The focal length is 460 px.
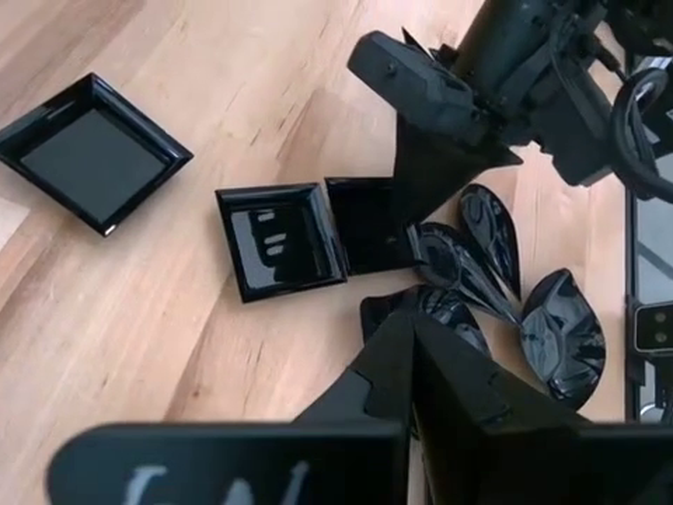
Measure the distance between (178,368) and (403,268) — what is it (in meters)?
0.143

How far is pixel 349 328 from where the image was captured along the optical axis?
0.887 feet

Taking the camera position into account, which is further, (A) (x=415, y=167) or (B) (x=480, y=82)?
(A) (x=415, y=167)

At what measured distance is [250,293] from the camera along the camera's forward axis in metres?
0.238

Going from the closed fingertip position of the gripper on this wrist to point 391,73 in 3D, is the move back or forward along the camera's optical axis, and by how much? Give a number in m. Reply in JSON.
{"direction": "forward", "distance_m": 0.086}

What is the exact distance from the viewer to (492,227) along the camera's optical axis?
33.1 cm

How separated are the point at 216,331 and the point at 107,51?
0.165m

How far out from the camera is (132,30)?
0.269m

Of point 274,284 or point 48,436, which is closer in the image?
point 48,436

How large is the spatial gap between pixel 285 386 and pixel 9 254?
0.140 metres

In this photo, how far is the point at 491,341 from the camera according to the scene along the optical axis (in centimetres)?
31.5

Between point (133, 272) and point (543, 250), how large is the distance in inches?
12.11

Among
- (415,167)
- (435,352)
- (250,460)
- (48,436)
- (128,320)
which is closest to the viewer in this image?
(250,460)

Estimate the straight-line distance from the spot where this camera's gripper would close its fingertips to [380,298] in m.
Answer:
0.151

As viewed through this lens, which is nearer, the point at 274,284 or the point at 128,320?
the point at 128,320

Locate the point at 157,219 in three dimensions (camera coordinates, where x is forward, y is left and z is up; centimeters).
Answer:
(24.2, 9.2, 1.7)

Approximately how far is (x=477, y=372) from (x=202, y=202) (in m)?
0.212

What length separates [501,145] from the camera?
0.813 feet

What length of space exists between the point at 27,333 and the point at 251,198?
4.66 inches

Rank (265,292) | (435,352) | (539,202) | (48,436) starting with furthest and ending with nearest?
(539,202) → (265,292) → (48,436) → (435,352)

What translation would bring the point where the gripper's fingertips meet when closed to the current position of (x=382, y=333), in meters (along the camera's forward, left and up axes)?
(-0.017, 0.009, 0.004)

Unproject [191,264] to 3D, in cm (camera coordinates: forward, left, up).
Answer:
(24.2, 7.5, -0.6)

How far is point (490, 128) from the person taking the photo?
0.232 m

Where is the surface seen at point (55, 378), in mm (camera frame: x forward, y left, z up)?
(203, 120, -54)

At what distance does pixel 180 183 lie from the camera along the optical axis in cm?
25.3

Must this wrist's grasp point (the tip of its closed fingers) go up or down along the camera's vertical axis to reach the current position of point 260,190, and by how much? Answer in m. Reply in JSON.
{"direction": "up", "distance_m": 0.055}

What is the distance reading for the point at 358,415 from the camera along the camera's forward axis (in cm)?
6.0
